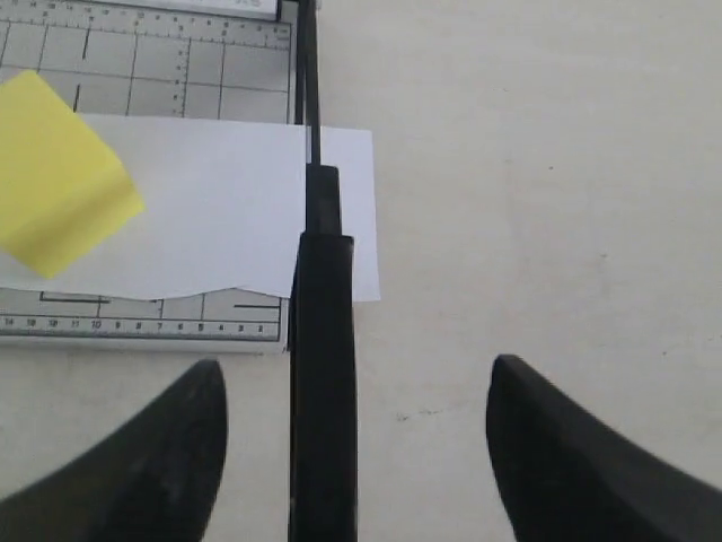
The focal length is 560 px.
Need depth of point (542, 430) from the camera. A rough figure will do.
Looks like 9 cm.
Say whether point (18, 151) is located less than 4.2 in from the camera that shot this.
No
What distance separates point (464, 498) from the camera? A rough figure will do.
The camera is 32 cm from point (464, 498).
